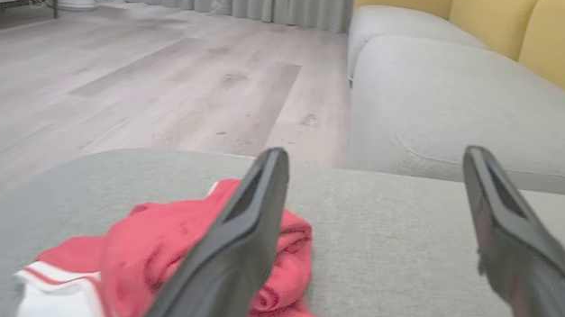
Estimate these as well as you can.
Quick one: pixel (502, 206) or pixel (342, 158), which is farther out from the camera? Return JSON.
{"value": "pixel (342, 158)"}
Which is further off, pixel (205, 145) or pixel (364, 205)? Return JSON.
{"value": "pixel (205, 145)"}
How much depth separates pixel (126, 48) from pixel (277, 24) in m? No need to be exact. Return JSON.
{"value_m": 1.2}
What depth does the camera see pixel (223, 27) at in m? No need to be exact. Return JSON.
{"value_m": 3.1}
